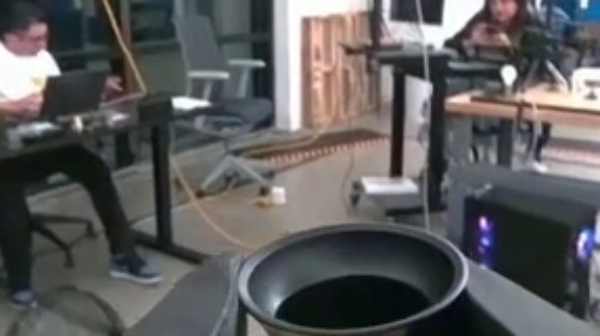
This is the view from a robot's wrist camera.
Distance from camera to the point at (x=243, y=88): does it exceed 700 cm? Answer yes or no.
no

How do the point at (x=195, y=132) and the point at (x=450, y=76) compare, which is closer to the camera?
the point at (x=450, y=76)

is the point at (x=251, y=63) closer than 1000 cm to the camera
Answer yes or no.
yes

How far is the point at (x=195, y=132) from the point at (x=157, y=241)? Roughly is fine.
around 118 cm

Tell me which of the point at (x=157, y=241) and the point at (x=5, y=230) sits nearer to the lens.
the point at (x=5, y=230)

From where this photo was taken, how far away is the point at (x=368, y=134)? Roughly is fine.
around 557 cm

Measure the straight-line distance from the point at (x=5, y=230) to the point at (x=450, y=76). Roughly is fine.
around 212 cm

